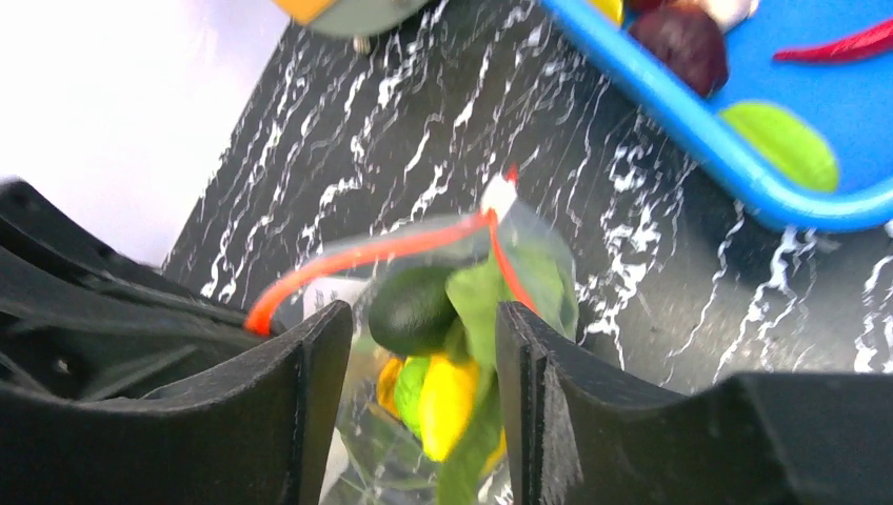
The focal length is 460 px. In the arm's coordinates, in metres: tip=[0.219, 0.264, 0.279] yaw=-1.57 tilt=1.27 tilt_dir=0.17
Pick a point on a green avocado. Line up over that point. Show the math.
Green avocado: pixel (414, 315)
Where the gripper would land: (587, 374)
Offset right in the image ≈ -0.037 m
Offset up in the image ≈ 0.014 m
Image right, in the arm's axes = (cos(yaw), sin(yaw)) = (cos(-1.57), sin(-1.57)) = (0.001, -1.000)
Image up, in the arm's axes = (-sin(yaw), cos(yaw)) = (1.000, 0.001)
Move = offset right · image right + offset up · image up = -0.037 · (0.001, -1.000) + 0.014 · (1.000, 0.001) = (0.014, 0.037) m
Target = tip + move = (0.219, 0.264) + (0.014, 0.037) = (0.233, 0.301) m
Distance to move = √(0.014² + 0.037²) = 0.040 m
Lined up before the move (within 0.02 m)? 0.040 ≥ 0.02, so no
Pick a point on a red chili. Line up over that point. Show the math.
Red chili: pixel (860, 46)
Where the gripper would land: (587, 374)
Offset right in the image ≈ 0.227 m
Offset up in the image ≈ 0.219 m
Image right, in the arm's axes = (cos(yaw), sin(yaw)) = (cos(-1.57), sin(-1.57)) = (0.001, -1.000)
Image up, in the arm's axes = (-sin(yaw), cos(yaw)) = (1.000, 0.001)
Move = offset right · image right + offset up · image up = 0.227 · (0.001, -1.000) + 0.219 · (1.000, 0.001) = (0.219, -0.227) m
Target = tip + move = (0.219, 0.264) + (0.219, -0.227) = (0.438, 0.037) m
Distance to move = √(0.219² + (-0.227)²) = 0.315 m
Lined up before the move (within 0.02 m)? 0.315 ≥ 0.02, so no
